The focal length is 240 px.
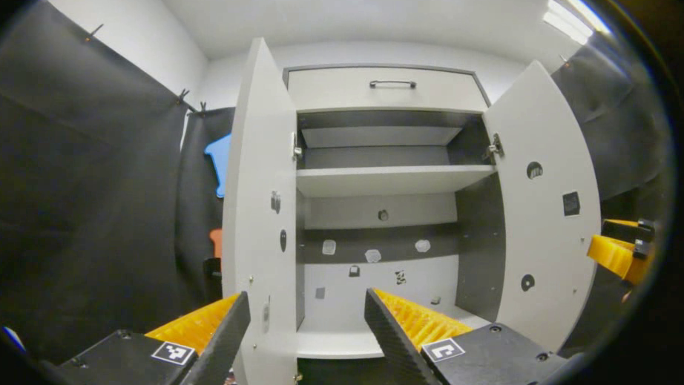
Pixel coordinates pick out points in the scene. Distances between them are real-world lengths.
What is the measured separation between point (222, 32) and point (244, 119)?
7.740ft

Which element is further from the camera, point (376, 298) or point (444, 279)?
point (444, 279)

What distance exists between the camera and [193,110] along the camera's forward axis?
0.990 m

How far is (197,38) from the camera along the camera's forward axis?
1.526 m

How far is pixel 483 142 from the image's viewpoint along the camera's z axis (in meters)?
0.514

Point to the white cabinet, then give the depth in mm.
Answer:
(389,182), 553 mm

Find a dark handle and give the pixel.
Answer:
[392, 85]

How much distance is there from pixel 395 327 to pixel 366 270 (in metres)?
0.578

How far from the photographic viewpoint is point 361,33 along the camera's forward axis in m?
1.800

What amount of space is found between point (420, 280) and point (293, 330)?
0.427 m

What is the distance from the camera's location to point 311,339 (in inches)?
18.05

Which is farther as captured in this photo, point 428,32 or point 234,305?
point 428,32

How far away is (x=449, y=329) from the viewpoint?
3.37 inches

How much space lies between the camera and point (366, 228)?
2.206 ft

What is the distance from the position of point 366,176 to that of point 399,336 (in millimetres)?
429

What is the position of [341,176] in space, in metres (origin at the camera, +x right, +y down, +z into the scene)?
(0.000, -0.038, 0.492)

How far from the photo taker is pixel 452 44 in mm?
1847

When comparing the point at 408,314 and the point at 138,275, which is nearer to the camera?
the point at 408,314

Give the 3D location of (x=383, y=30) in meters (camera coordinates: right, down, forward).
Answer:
(0.465, -1.740, 1.750)
